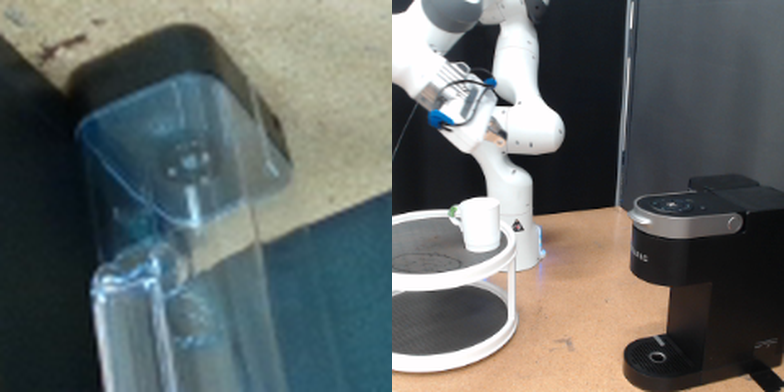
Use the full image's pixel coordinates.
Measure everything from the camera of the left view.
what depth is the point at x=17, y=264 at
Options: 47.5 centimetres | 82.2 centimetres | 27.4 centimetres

47.5 centimetres

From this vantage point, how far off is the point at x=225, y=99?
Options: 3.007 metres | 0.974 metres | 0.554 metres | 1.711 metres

0.554 metres

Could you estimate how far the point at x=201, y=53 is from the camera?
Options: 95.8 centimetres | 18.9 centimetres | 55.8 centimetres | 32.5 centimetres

55.8 centimetres

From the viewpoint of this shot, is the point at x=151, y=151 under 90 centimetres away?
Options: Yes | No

Yes

